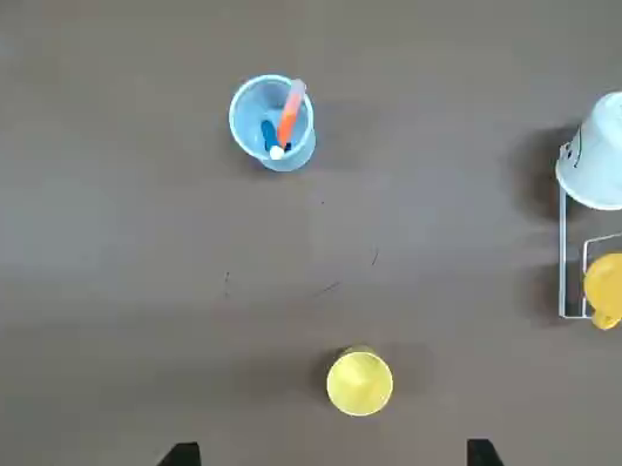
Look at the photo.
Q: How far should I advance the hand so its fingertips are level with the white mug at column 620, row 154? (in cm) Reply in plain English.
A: Projected onto the approach axis, the distance from the fingertips to the white mug at column 620, row 154 comes to 30 cm.
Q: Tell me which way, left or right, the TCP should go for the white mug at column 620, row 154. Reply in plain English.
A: The white mug at column 620, row 154 lies to the gripper's right.
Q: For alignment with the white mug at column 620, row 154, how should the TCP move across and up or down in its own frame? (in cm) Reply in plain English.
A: In the gripper's frame, pointing the fingers straight at the white mug at column 620, row 154 calls for a shift of 26 cm right and 15 cm up.
